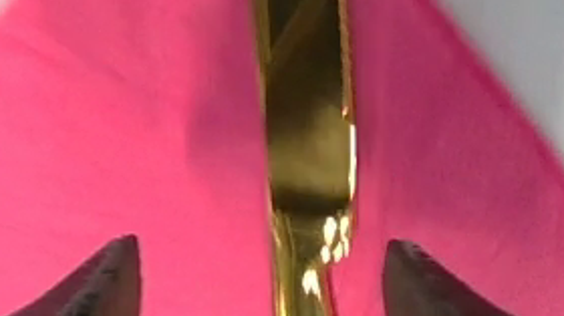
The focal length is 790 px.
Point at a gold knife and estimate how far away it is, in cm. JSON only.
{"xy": [293, 41], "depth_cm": 15.0}
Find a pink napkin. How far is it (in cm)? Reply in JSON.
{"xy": [79, 202], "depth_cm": 19.5}
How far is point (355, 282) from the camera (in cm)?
17.7
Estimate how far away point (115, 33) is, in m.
0.166
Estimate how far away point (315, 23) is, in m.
0.147
